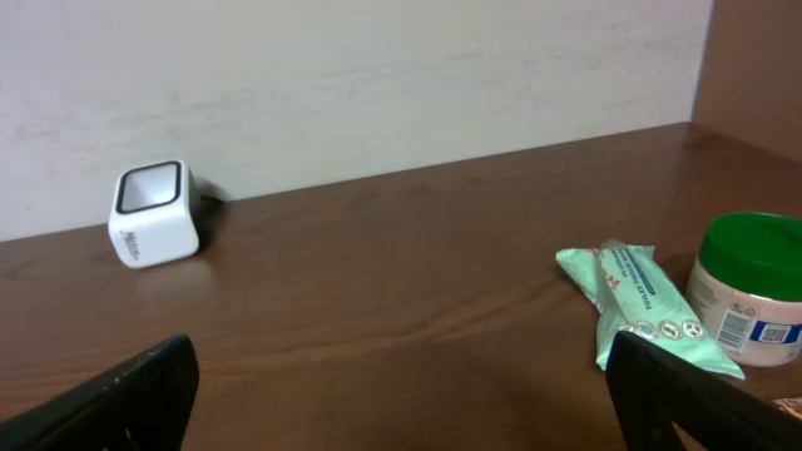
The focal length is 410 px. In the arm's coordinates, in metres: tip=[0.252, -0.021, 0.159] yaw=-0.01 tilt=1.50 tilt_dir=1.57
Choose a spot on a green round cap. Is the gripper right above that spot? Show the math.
Green round cap: at (749, 252)
Where the gripper would land: below the picture
Error right in the picture ≈ 0.206 m
Error up in the picture ≈ 0.145 m
Picture right, in the arm's axes = (cos(yaw), sin(yaw)) = (cos(-0.01), sin(-0.01)) = (1.000, -0.010)
Picture up, in the arm's axes = (-sin(yaw), cos(yaw)) = (0.010, 1.000)
Move = error right · picture right + error up · picture up = 0.206 · (1.000, -0.010) + 0.145 · (0.010, 1.000) = (0.207, 0.143) m
Goal = tip + move = (0.252, -0.021) + (0.207, 0.143) = (0.459, 0.122) m
Length of the move = √(0.207² + 0.143²) = 0.252 m
Lined up (within 0.02 m)? 0.252 ≥ 0.02, so no
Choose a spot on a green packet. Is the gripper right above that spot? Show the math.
Green packet: at (622, 281)
Where the gripper would land: below the picture
Error right in the picture ≈ 0.146 m
Error up in the picture ≈ 0.176 m
Picture right, in the arm's axes = (cos(yaw), sin(yaw)) = (cos(-0.01), sin(-0.01)) = (1.000, -0.010)
Picture up, in the arm's axes = (-sin(yaw), cos(yaw)) = (0.010, 1.000)
Move = error right · picture right + error up · picture up = 0.146 · (1.000, -0.010) + 0.176 · (0.010, 1.000) = (0.148, 0.175) m
Goal = tip + move = (0.252, -0.021) + (0.148, 0.175) = (0.400, 0.154) m
Length of the move = √(0.148² + 0.175²) = 0.229 m
Lined up (within 0.02 m)? 0.229 ≥ 0.02, so no
